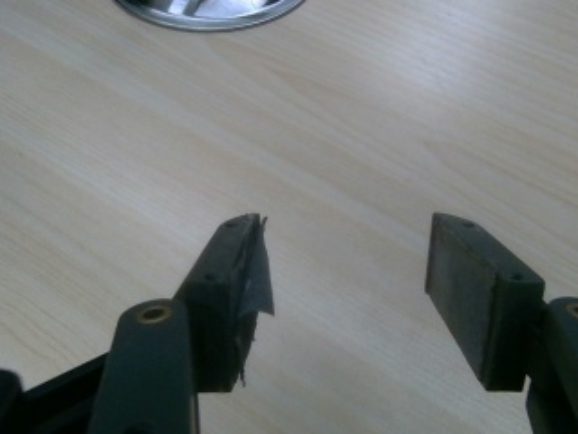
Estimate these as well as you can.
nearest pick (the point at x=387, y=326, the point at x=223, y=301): The point at x=223, y=301
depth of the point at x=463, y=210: 8 inches
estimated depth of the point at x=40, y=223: 7 inches
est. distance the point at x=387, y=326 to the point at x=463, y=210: 3 inches
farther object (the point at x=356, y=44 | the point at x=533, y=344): The point at x=356, y=44
